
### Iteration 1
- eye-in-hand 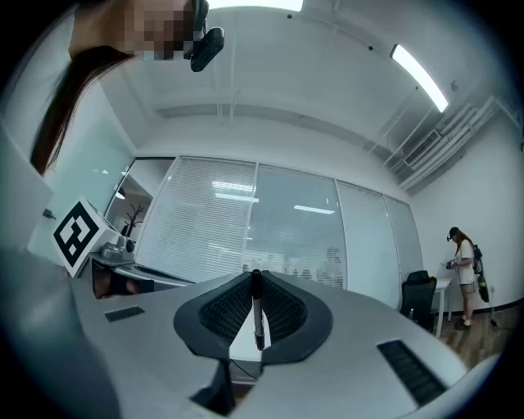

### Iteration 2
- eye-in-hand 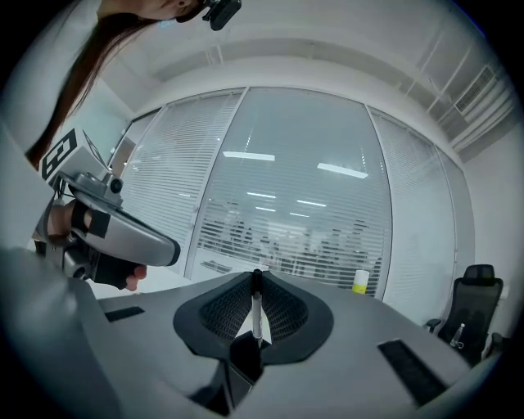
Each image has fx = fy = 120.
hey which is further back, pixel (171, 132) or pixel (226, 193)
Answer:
Pixel (171, 132)
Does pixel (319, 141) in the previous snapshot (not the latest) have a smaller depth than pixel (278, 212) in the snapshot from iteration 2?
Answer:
Nope
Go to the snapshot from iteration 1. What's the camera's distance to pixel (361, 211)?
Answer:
1.39 m
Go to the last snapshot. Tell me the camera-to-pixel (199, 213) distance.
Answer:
0.62 m
